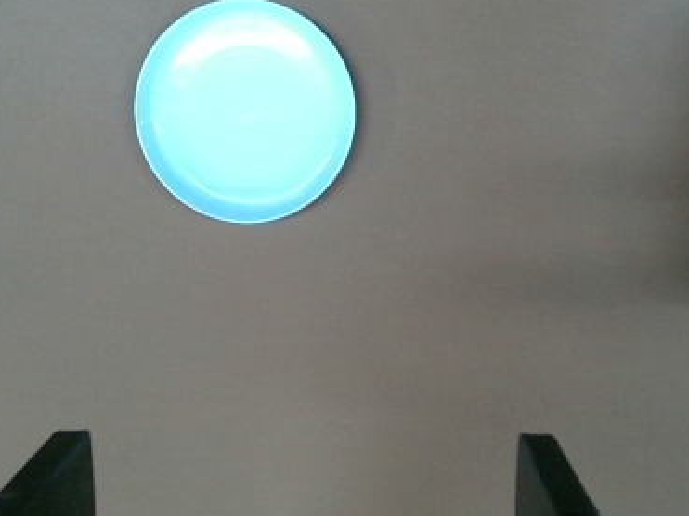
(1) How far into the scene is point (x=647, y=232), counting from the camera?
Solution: 23.8 in
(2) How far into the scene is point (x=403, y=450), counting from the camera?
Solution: 26.3 in
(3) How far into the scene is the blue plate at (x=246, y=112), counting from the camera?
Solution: 23.6 in
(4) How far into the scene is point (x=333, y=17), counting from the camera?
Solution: 22.9 in
